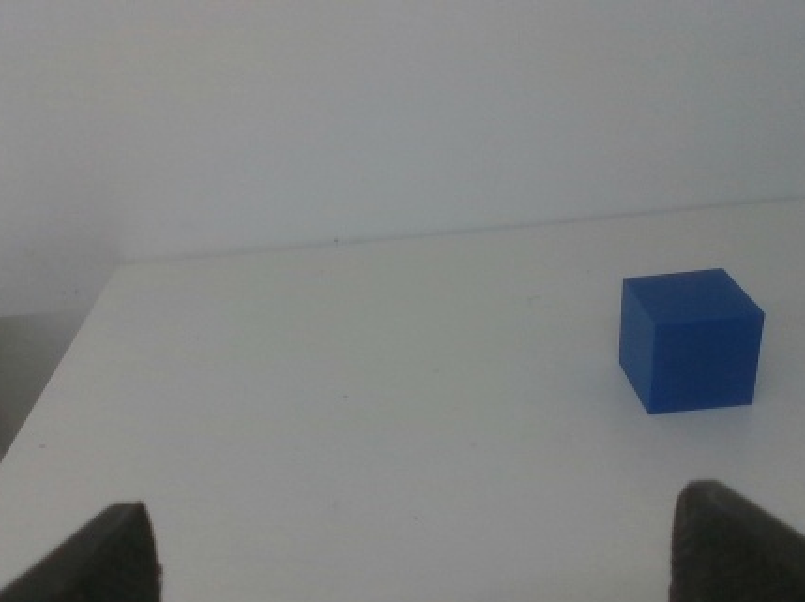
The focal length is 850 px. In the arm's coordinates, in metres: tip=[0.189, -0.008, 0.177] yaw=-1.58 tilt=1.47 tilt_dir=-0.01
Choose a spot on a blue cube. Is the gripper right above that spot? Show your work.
Blue cube: at (691, 319)
Going straight down, the gripper lands: below the image
Error right in the image ≈ 0.121 m
Error up in the image ≈ 0.243 m
Image right, in the arm's axes = (cos(yaw), sin(yaw)) = (cos(-1.58), sin(-1.58)) = (-0.009, -1.000)
Image up, in the arm's axes = (-sin(yaw), cos(yaw)) = (1.000, -0.009)
Move = error right × image right + error up × image up = 0.121 × (-0.009, -1.000) + 0.243 × (1.000, -0.009) = (0.242, -0.123) m
Target = tip + move = (0.189, -0.008) + (0.242, -0.123) = (0.431, -0.131) m
Distance to move = √(0.242² + (-0.123)²) = 0.271 m
Lined up (within 0.02 m)? 0.271 ≥ 0.02, so no
